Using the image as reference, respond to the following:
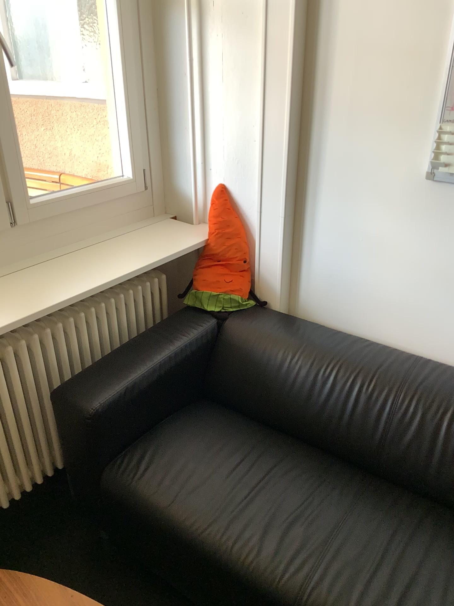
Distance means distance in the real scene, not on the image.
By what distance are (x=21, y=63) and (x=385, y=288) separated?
194cm

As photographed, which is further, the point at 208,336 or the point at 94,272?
the point at 208,336

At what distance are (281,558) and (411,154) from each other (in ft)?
3.97

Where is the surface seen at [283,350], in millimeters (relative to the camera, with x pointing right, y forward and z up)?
(205, 1777, -191)

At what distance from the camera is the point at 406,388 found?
5.16 feet

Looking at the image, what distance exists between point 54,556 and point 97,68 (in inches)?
78.5

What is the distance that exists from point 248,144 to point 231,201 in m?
0.25

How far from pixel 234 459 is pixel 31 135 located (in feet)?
7.03

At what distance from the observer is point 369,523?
1.39 m

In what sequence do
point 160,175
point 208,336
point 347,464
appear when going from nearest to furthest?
point 347,464 → point 208,336 → point 160,175

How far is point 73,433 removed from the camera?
1.57 meters

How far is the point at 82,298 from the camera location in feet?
5.58

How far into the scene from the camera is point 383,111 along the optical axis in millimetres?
1543

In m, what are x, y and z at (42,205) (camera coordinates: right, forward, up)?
(-0.66, 1.79, 0.32)

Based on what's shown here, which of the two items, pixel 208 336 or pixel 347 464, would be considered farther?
pixel 208 336

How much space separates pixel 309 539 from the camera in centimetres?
133

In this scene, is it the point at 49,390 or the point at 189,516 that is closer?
the point at 189,516

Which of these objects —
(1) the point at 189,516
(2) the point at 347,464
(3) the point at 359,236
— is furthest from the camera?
(3) the point at 359,236

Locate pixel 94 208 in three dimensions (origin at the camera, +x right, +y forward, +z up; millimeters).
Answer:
(-520, 1983, 348)

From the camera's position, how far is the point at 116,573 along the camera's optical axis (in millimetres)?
1703

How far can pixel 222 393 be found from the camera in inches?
75.2

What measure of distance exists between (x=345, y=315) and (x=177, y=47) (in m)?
1.21

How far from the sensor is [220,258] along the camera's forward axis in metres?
2.01
